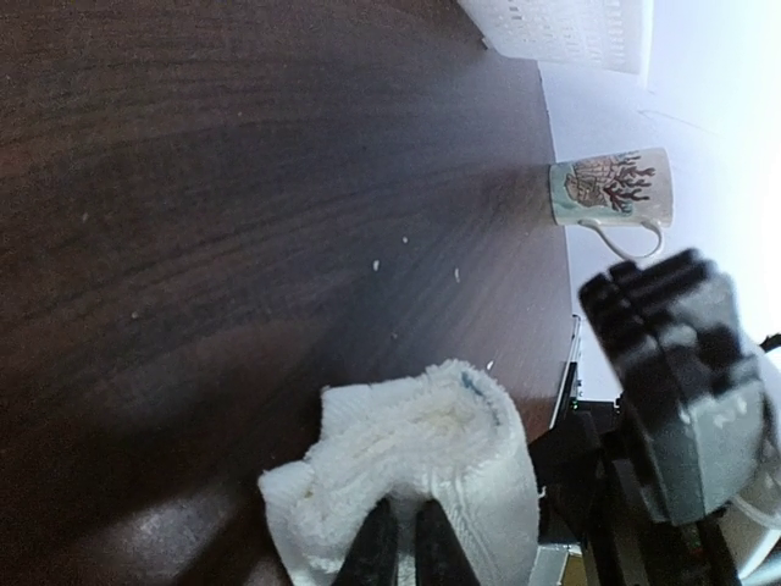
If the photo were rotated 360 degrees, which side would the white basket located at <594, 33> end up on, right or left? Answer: right
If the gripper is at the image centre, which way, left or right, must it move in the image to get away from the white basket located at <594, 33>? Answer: left
